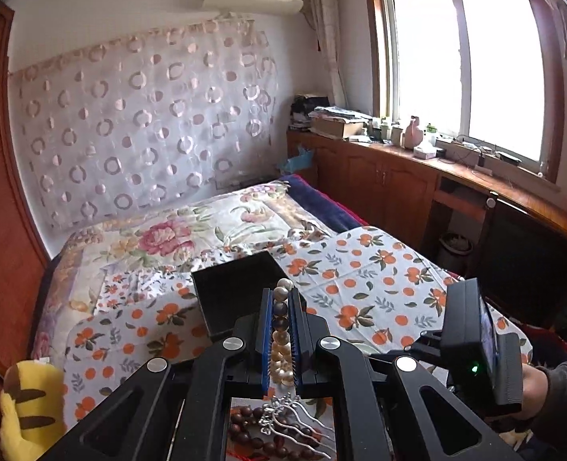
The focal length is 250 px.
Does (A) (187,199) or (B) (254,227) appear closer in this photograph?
(B) (254,227)

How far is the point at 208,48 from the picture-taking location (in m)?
1.53

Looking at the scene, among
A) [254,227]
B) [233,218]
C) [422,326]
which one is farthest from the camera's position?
[233,218]

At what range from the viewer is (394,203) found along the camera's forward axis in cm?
148.0

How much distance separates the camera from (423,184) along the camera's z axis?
1245 mm

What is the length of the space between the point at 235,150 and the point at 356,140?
1040 millimetres

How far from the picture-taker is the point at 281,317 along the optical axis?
0.12 metres

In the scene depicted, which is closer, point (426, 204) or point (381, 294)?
point (381, 294)

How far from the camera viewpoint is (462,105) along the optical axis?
46.86 inches

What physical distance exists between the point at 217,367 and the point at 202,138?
6.897ft

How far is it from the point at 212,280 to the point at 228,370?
0.31 meters

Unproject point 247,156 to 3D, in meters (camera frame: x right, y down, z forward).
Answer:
(-0.327, -0.670, 2.131)

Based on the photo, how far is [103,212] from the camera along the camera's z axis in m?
1.65

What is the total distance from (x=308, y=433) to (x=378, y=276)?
293 mm

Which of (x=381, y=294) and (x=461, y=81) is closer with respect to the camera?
(x=381, y=294)

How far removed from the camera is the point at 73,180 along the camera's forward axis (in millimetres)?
1401

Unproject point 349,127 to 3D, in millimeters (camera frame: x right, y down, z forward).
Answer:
(498, -776, 1682)

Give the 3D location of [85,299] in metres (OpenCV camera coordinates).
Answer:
(-0.705, 0.242, 0.641)

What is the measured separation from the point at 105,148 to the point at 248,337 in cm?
206.5

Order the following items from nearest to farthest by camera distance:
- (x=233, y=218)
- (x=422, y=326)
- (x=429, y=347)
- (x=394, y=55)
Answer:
(x=429, y=347) < (x=422, y=326) < (x=233, y=218) < (x=394, y=55)

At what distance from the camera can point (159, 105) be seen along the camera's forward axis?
1.57 metres

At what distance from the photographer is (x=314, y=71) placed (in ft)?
6.80

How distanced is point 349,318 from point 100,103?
2084 millimetres
